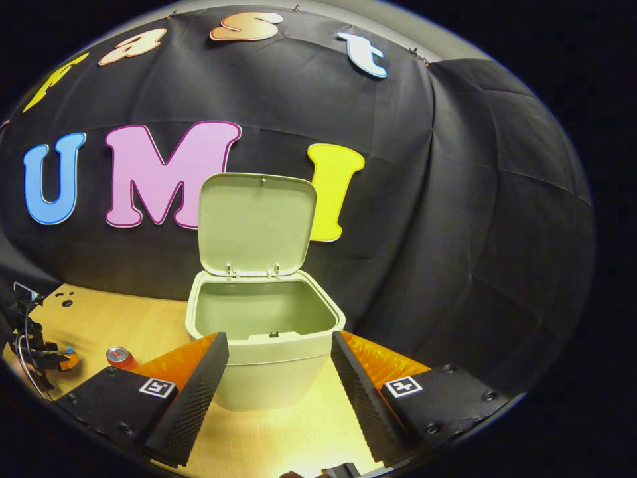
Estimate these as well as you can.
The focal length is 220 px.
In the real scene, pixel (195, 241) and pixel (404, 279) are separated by 67.7cm, point to point.
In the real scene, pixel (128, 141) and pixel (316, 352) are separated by 61.7cm, point to point.
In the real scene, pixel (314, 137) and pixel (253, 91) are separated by 20.2cm, point to point.
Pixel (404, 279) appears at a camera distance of 69.8cm.
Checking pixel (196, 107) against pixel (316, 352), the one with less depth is pixel (316, 352).
